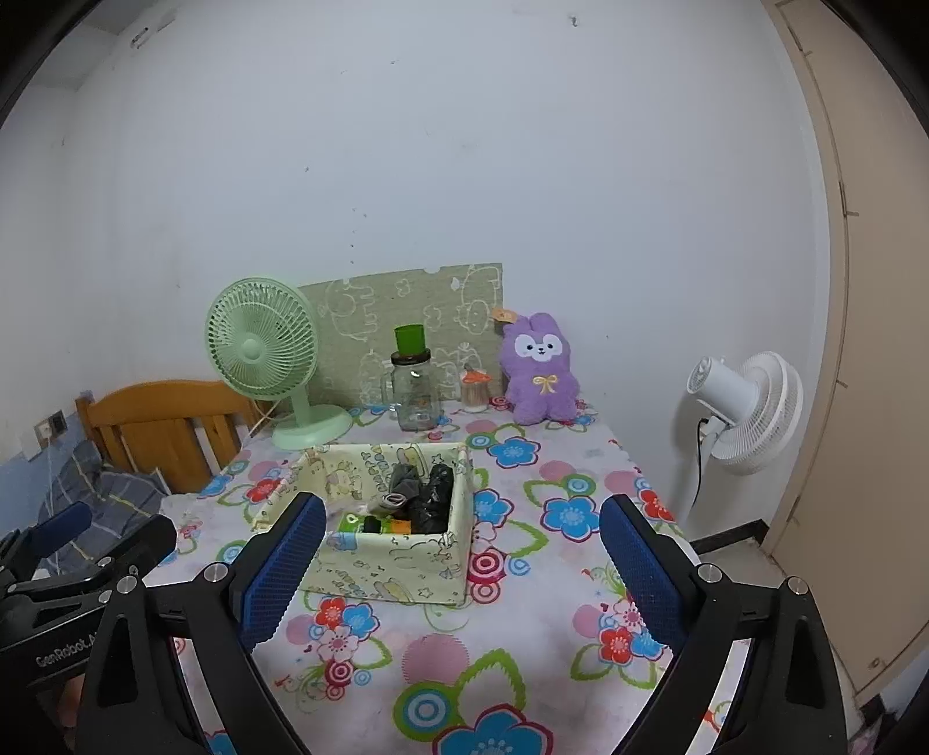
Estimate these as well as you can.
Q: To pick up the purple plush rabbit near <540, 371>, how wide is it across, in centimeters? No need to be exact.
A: 13 centimeters
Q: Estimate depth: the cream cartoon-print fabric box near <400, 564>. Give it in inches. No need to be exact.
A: 11 inches
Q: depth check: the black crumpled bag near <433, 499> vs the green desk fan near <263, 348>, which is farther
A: the green desk fan
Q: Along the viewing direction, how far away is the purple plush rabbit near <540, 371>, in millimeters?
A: 636 millimeters
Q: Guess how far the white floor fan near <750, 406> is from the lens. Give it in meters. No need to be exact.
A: 0.58 meters
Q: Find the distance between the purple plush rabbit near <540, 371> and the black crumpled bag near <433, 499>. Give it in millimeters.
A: 362 millimeters
